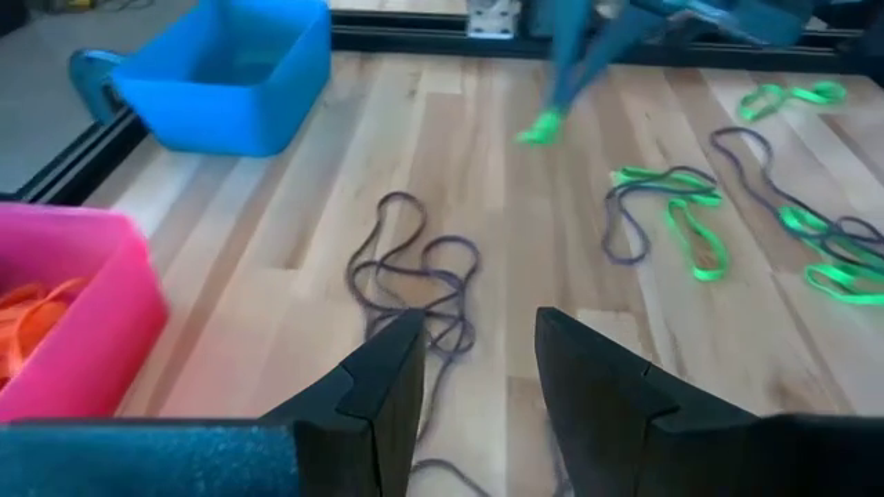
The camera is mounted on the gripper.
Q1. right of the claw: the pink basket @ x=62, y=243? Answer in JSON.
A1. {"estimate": false}

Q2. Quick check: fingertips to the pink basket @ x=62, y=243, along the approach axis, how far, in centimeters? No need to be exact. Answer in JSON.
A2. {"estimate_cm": 14}

